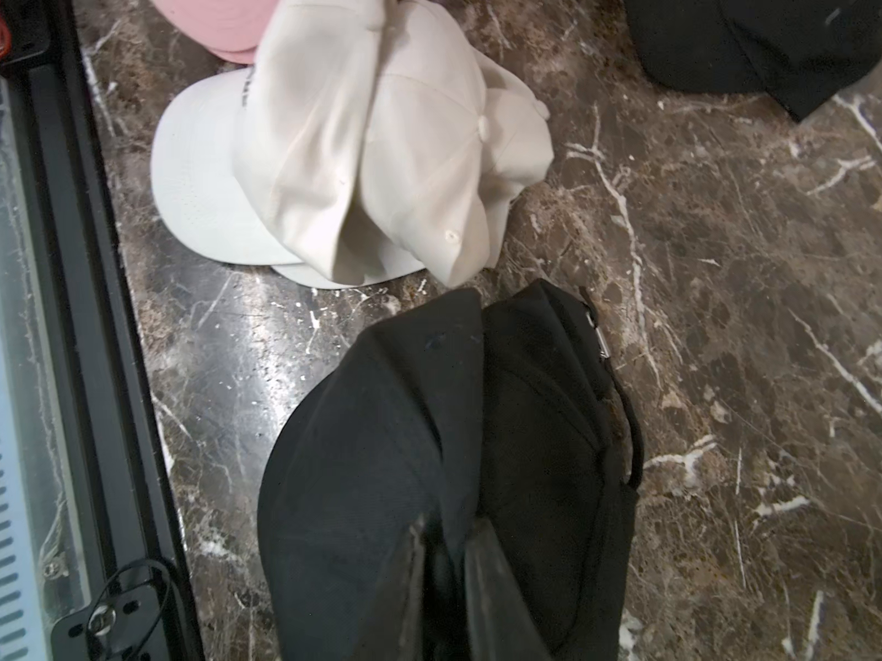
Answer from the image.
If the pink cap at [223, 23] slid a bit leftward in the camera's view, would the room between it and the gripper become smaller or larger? larger
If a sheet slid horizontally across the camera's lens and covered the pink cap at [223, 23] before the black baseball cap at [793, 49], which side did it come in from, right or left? left
